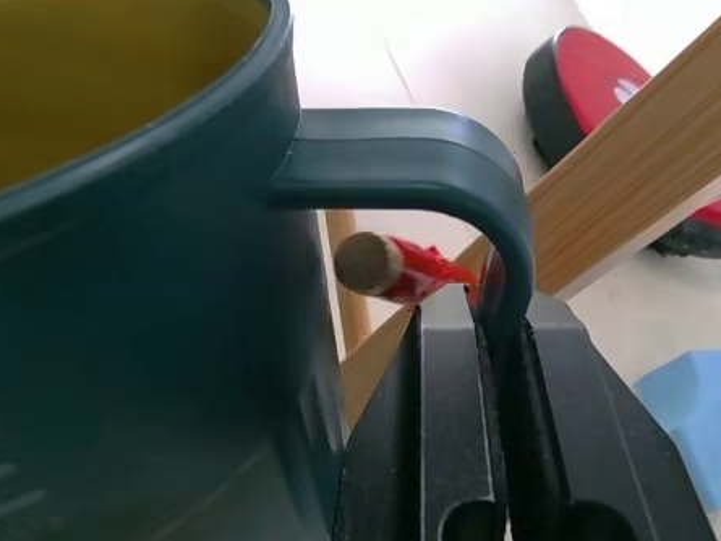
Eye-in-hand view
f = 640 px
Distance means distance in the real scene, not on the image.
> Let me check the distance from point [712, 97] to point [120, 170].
11.3 cm.
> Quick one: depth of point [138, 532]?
7.9 cm.
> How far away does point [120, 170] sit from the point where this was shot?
5.5 cm.
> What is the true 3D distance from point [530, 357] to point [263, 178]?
3.6 cm.
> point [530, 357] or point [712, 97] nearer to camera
Point [530, 357].
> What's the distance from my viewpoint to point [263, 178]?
6.9 cm.
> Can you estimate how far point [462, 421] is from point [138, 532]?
4.3 cm.
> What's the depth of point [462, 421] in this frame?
6.4 cm.
